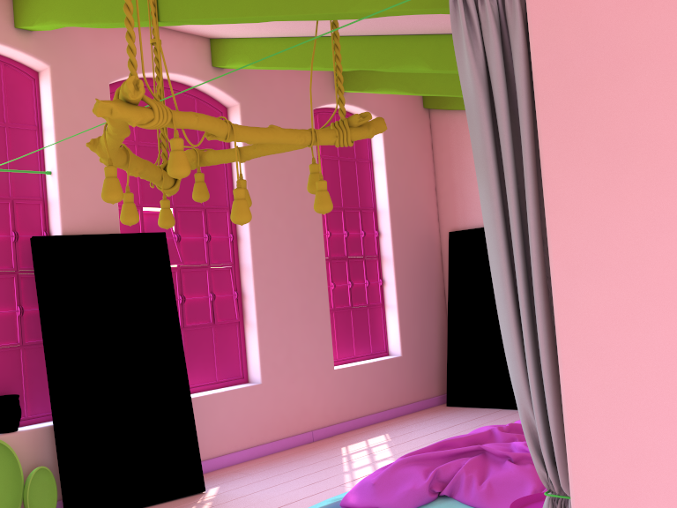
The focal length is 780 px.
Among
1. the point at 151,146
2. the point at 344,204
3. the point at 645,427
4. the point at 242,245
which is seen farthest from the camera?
the point at 344,204

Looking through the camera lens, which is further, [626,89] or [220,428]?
[220,428]

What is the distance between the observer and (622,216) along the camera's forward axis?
2655 millimetres

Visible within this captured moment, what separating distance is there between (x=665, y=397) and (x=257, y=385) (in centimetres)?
553

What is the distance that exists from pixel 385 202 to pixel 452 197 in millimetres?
1085

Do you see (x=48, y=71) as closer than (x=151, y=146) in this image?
Yes

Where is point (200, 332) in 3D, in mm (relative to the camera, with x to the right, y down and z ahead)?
(-1335, 755, 7517)

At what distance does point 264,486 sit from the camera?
6470 millimetres

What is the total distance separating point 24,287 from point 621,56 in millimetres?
5072

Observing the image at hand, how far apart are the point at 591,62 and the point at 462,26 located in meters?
0.60

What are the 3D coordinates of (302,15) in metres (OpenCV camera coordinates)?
(-0.19, -1.24, 4.07)

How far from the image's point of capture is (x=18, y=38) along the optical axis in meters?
6.15

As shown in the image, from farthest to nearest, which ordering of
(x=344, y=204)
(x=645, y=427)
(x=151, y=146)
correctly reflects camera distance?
(x=344, y=204) > (x=151, y=146) > (x=645, y=427)

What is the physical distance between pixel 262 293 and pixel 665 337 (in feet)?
18.4

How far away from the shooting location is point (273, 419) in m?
7.83

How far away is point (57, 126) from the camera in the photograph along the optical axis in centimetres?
633

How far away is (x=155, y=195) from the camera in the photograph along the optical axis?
7266 mm

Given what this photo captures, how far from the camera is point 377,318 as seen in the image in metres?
9.56

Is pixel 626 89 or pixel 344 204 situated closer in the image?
pixel 626 89

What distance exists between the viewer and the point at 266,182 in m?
8.05

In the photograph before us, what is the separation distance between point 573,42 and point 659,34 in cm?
29

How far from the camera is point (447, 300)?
10.3 meters

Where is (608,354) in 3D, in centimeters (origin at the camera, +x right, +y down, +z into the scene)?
(92, 35, 270)
